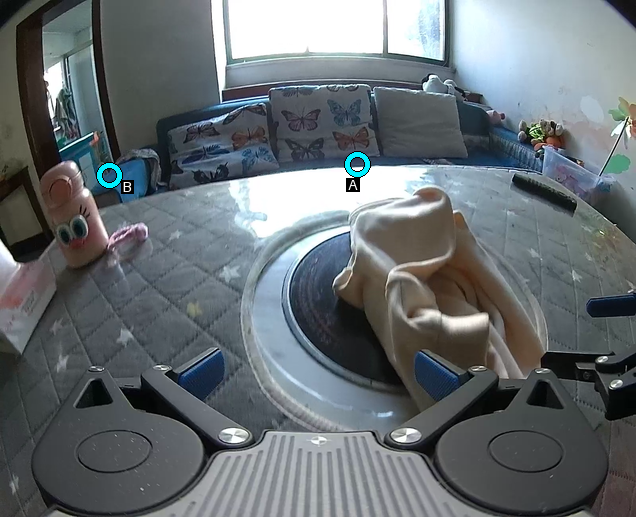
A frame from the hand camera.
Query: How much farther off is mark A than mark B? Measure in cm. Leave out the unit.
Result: 42.6
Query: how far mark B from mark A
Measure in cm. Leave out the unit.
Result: 132.4
